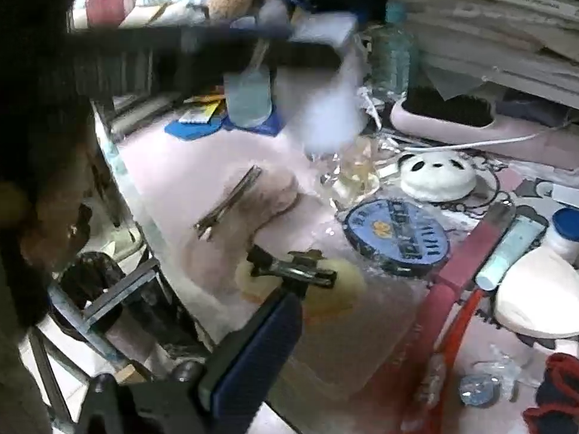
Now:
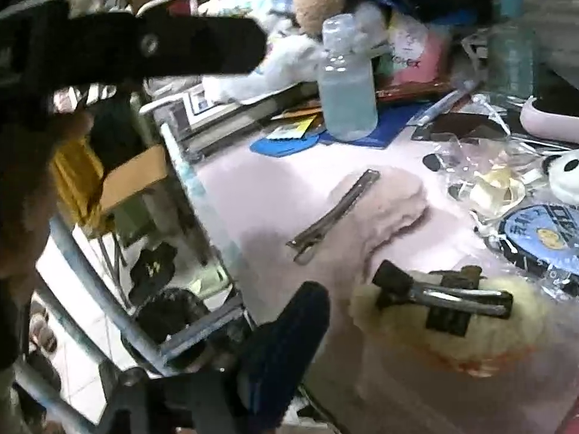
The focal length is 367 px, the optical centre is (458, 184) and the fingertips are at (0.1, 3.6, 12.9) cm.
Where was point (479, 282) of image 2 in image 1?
[317, 262]
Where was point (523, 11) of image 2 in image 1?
[407, 16]
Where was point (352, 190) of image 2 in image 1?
[240, 183]
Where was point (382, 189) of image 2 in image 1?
[263, 183]
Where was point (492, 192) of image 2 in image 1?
[350, 185]
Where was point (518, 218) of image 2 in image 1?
[361, 211]
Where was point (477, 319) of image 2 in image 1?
[311, 287]
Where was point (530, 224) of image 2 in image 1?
[369, 217]
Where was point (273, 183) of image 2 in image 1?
[181, 167]
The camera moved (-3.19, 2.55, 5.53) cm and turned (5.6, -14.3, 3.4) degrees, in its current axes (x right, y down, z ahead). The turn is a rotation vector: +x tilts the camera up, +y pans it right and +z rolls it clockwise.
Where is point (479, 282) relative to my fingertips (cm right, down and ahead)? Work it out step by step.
In image 1: (317, 262)
Lens distortion: too large to triangulate
Depth ≈ 12.8 cm
Right of the camera = (x − centre x) × depth ÷ focal length = (479 − 458) × 12.8 ÷ 367 = 0.7 cm
Down from the camera = (y − centre y) × depth ÷ focal length = (282 − 184) × 12.8 ÷ 367 = 3.4 cm
Offset = (right, down, depth) − fingertips = (0.7, 3.4, 12.8) − (0.1, 3.6, 12.9) = (0.6, -0.2, -0.1) cm
Between the fingers? yes
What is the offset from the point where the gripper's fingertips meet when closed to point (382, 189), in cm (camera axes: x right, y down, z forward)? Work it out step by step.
In image 1: (263, 183)
Lens distortion: significant, but it mostly cancels in the depth
Corrected for the turn = (263, 183) rotated by (-5.6, 14.3, -3.4) degrees = (369, 226)
Shift in y = 226 − 189 = 37 px
Pixels from centre = 226 − 184 = 42 px
Depth = (focal length × move down − pixels from centre × move ahead) ÷ shift = (367 × 2.55 − 42 × 5.53) ÷ 37 = (935.85 − 232.26) ÷ 37 = 703.59 ÷ 37 = 19.0 cm
Right of the camera = (x − centre x) × depth ÷ focal length = (382 − 458) × 19.0 ÷ 367 = -3.9 cm
Down from the camera = (y − centre y) × depth ÷ focal length = (189 − 184) × 19.0 ÷ 367 = 0.3 cm
Offset = (right, down, depth) − fingertips = (-3.9, 0.3, 19.0) − (0.1, 3.6, 12.9) = (-4.0, -3.3, 6.1) cm
Between the fingers? no
